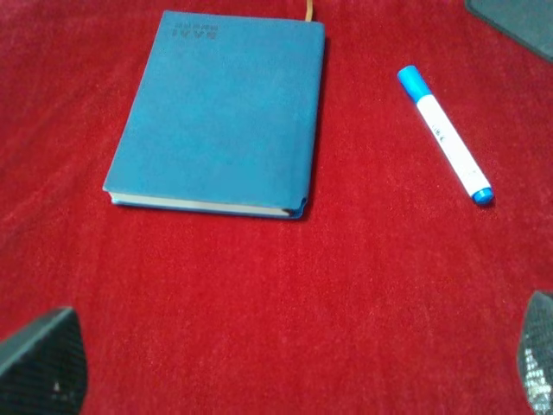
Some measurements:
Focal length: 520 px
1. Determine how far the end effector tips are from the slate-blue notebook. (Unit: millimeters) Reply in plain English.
About 308 mm from the slate-blue notebook.
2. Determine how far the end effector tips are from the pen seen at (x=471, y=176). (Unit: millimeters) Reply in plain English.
About 308 mm from the pen.
